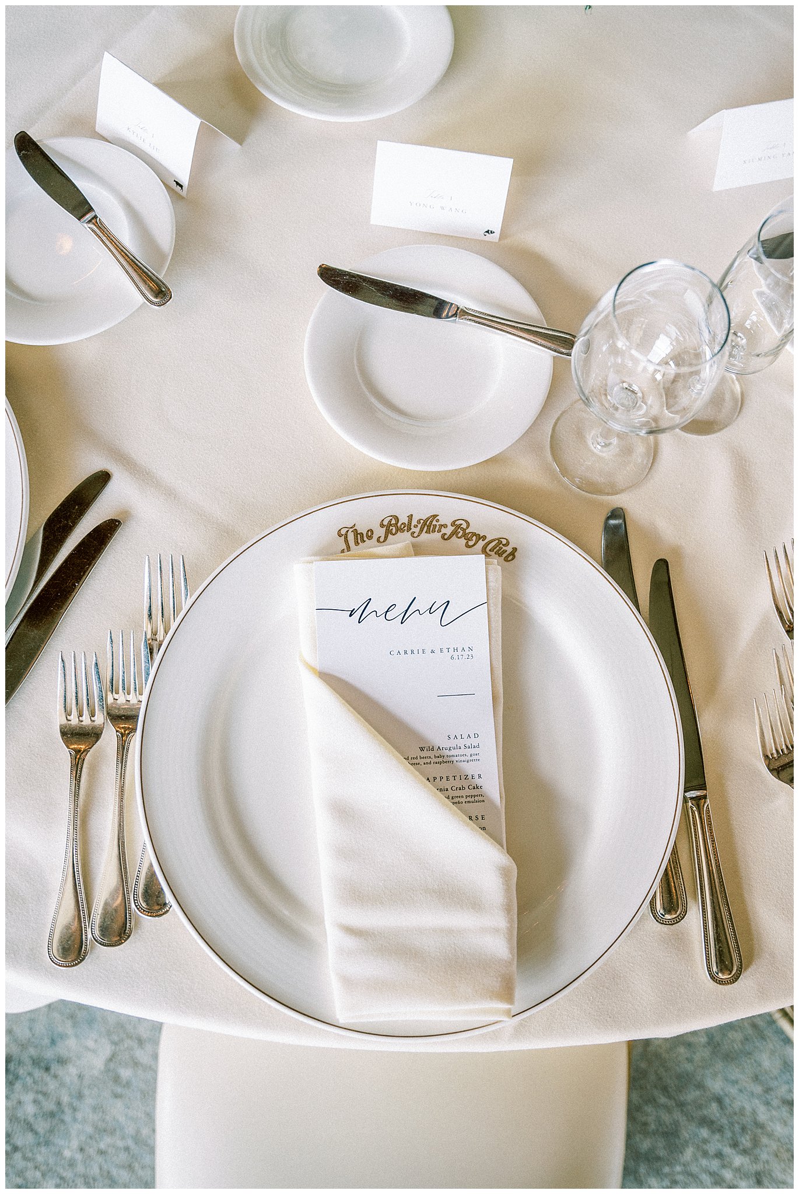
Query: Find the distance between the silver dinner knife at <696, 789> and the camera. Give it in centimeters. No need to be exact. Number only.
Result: 48
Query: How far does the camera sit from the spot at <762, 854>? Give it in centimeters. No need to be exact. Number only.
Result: 48
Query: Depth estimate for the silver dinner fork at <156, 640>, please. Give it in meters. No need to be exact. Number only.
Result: 0.49
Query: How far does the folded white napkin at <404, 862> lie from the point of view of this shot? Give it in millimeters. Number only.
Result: 443
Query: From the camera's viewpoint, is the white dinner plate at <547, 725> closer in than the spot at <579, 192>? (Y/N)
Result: Y.
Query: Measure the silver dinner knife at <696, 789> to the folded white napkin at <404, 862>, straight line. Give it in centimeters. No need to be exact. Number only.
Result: 17
